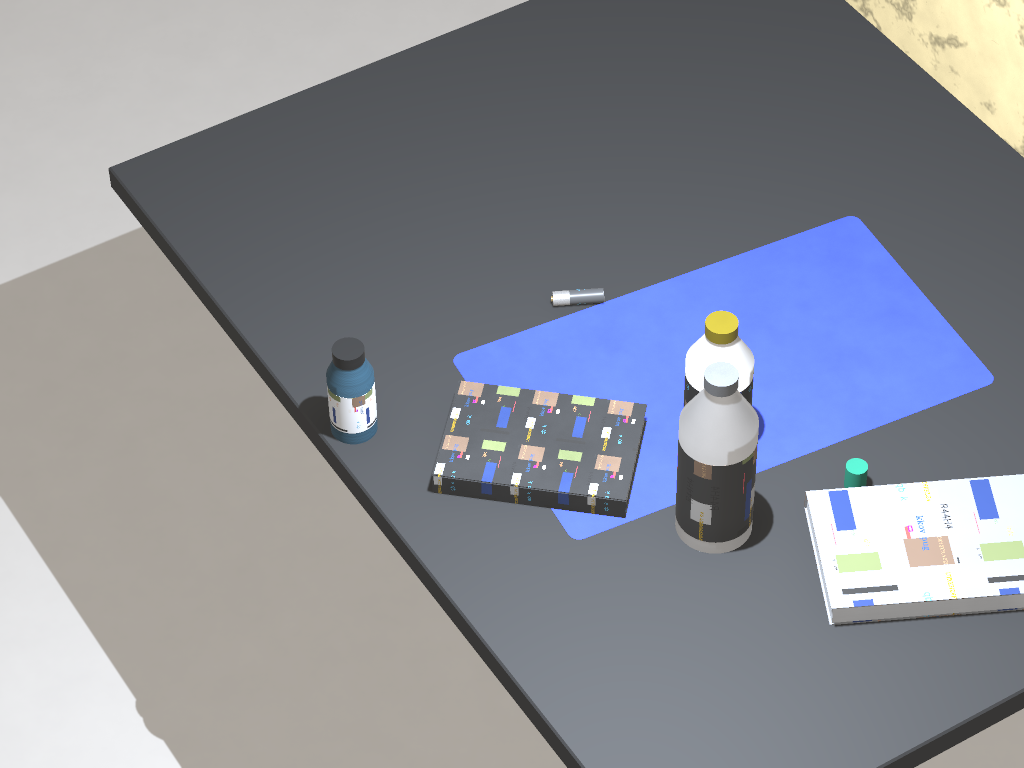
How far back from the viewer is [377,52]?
13.385 ft

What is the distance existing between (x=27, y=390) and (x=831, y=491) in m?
1.370

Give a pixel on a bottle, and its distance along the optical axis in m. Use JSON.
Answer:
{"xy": [351, 393], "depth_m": 2.626}

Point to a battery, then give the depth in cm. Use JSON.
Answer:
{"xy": [577, 296], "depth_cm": 279.0}

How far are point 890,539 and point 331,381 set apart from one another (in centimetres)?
52.7

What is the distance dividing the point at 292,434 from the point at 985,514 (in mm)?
1212

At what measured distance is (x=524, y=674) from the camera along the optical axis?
2481mm

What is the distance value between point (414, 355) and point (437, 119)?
13.70 inches

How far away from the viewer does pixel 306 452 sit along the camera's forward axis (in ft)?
11.613

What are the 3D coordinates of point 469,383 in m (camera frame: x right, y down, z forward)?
(-0.040, 0.000, 2.694)

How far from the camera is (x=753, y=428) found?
8.162 ft

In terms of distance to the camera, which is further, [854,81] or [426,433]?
[854,81]

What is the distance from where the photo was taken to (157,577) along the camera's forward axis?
340.2cm

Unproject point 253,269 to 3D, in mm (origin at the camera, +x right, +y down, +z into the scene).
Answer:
(-256, -114, 2842)

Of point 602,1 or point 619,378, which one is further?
point 602,1

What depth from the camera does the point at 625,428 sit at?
2651mm

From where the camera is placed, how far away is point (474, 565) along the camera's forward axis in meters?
2.569

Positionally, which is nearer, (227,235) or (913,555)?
(913,555)

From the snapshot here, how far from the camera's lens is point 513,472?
2.615 meters
